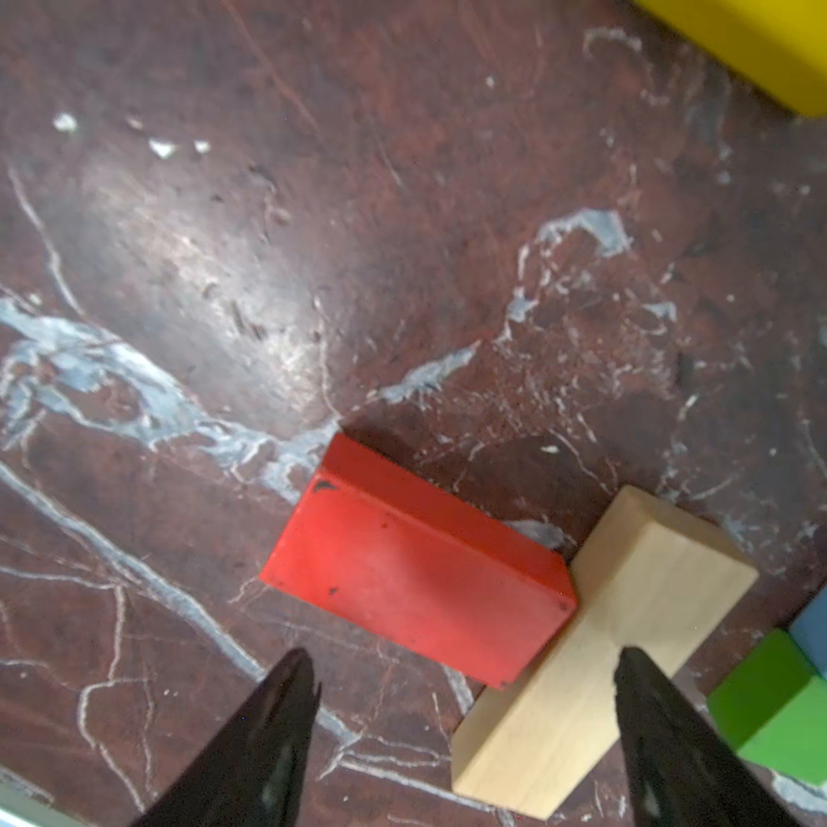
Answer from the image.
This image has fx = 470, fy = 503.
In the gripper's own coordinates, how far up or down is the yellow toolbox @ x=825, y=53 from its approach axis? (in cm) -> 10.0 cm up
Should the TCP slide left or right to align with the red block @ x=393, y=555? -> left
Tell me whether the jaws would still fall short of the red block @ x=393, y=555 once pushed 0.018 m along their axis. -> no
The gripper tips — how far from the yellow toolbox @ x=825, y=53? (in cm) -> around 11.2 cm
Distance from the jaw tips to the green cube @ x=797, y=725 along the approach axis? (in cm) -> around 0.8 cm
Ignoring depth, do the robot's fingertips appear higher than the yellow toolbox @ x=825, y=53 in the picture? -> no
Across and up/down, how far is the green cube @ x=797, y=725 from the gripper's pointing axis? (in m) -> 0.082 m to the right; 0.030 m down
